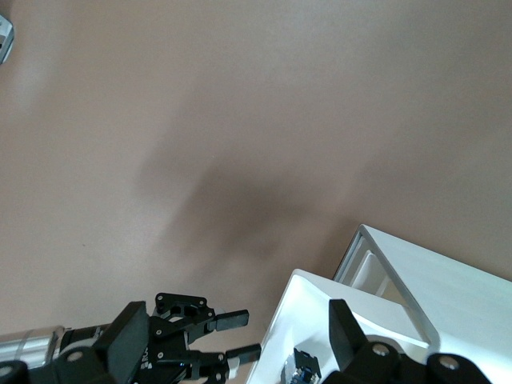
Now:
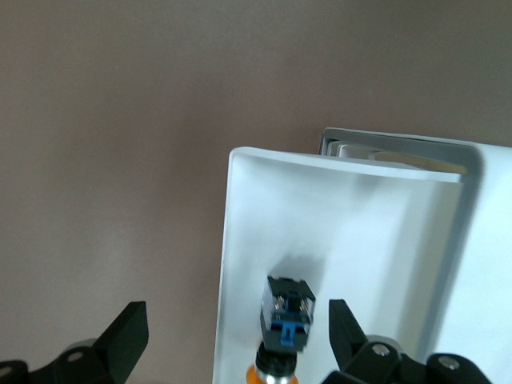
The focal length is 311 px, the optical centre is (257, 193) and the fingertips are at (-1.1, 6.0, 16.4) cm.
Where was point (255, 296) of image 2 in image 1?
[282, 356]
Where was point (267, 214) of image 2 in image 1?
[305, 311]
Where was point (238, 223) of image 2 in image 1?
[285, 312]
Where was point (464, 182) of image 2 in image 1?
[429, 349]
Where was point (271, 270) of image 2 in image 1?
[297, 344]
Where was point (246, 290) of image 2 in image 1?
[277, 351]
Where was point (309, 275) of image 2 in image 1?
[320, 354]
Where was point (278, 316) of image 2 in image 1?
[295, 381]
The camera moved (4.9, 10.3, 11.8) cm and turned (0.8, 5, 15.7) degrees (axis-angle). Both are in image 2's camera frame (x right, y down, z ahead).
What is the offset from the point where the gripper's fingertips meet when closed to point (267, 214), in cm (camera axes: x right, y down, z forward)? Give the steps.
Same point in image 1: (305, 311)
Lens distortion: small
Corrected for the turn = (305, 311) rotated by (-0.8, -5, -15.7) degrees = (308, 301)
Disparity in y = 301 - 214 = 87 px
Pixels from centre = 301 - 193 = 108 px
Depth = (focal length · move down - pixels from centre · move ahead) / disparity = (311 · 10.3 - 108 · 11.8) / 87 = (3203.3 - 1274.4) / 87 = 1928.9 / 87 = 22.2 cm
Right of the camera = (x - centre x) · depth / focal length = (267 - 257) · 22.2 / 311 = 0.7 cm
Down from the camera = (y - centre y) · depth / focal length = (214 - 193) · 22.2 / 311 = 1.5 cm
Offset = (right, down, depth) - fingertips = (0.7, 1.5, 22.2) - (-1.1, 6.0, 16.4) = (1.8, -4.5, 5.8) cm
Between the fingers? no
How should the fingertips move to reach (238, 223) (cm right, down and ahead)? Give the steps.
Same point in image 1: (285, 312)
Lens distortion: small
Corrected for the turn = (285, 312) rotated by (-0.8, -5, -15.7) degrees = (290, 308)
Disparity in y = 308 - 223 = 85 px
Pixels from centre = 308 - 193 = 115 px
Depth = (focal length · move down - pixels from centre · move ahead) / disparity = (311 · 10.3 - 115 · 11.8) / 85 = (3203.3 - 1357) / 85 = 1846.3 / 85 = 21.7 cm
Right of the camera = (x - centre x) · depth / focal length = (238 - 257) · 21.7 / 311 = -1.3 cm
Down from the camera = (y - centre y) · depth / focal length = (223 - 193) · 21.7 / 311 = 2.1 cm
Offset = (right, down, depth) - fingertips = (-1.3, 2.1, 21.7) - (-1.1, 6.0, 16.4) = (-0.2, -3.9, 5.3) cm
Between the fingers? no
